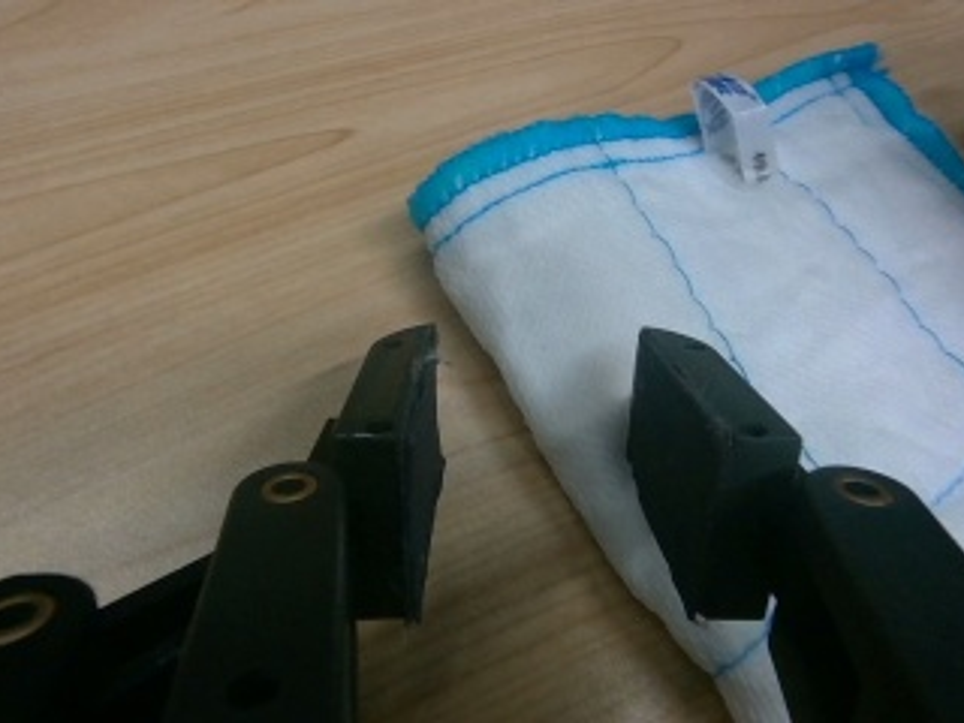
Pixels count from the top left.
- To get the small white tag @ [730, 106] to the cloth @ [863, 284], which way does it have to go in the frame: down or up?
- Down
- Which way does the blue hem @ [516, 146] have to go in the picture to reach the cloth @ [863, 284]? Up or down?
- Down
- Is a gripper opening of 3.2 centimetres too small to fit around the small white tag @ [730, 106]? True or false?
- False
